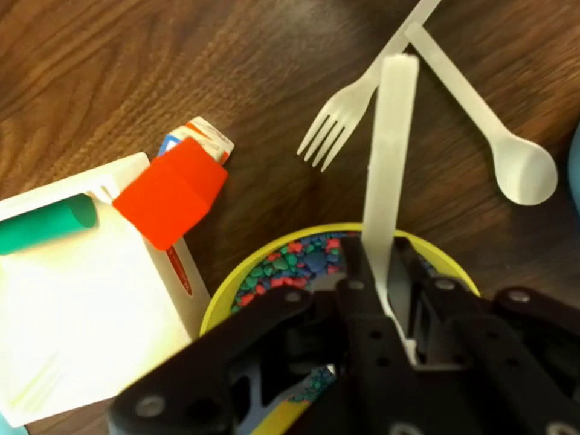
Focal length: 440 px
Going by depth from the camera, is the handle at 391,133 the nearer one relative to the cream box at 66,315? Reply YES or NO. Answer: YES
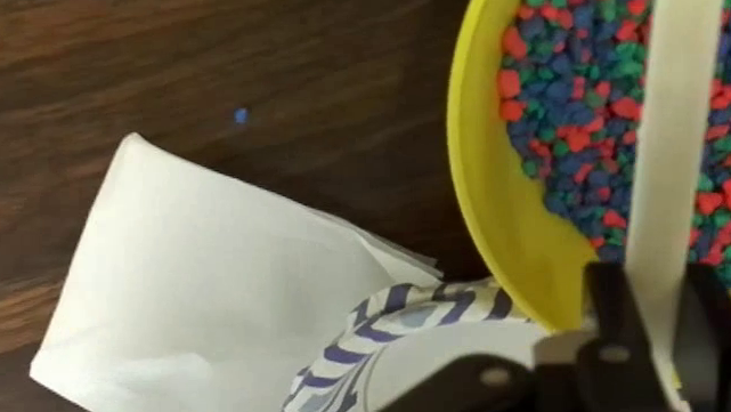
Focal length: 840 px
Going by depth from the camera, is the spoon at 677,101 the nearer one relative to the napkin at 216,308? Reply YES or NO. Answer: YES
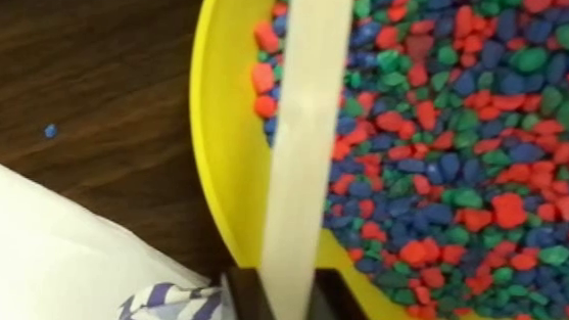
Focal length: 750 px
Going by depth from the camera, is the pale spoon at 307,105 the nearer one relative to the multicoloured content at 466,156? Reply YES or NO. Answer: YES
